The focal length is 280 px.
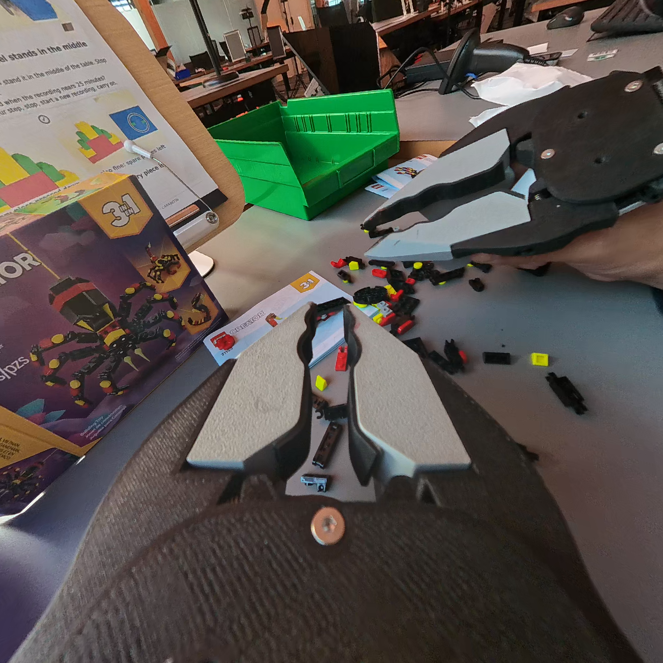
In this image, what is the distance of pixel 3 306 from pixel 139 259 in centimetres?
7.4

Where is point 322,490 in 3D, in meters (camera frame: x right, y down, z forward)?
(-0.005, 0.092, 0.161)

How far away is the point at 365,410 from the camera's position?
3.02 inches

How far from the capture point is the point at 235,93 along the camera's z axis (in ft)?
5.39

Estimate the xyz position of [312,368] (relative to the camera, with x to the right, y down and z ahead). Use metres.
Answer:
(-0.015, 0.030, 0.225)

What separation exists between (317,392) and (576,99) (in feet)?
0.75

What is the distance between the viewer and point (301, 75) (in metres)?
4.84

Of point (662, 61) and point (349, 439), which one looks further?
point (662, 61)

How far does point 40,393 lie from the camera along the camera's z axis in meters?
0.18

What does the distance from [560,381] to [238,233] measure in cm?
41.6

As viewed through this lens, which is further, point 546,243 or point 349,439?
point 546,243

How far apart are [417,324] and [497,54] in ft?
2.15

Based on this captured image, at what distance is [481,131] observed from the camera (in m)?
0.17

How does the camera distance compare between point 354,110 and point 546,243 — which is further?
point 354,110

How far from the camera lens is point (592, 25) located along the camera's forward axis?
2.082 ft

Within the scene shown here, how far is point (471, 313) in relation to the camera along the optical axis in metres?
0.23

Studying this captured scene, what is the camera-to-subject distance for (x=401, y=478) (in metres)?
0.06
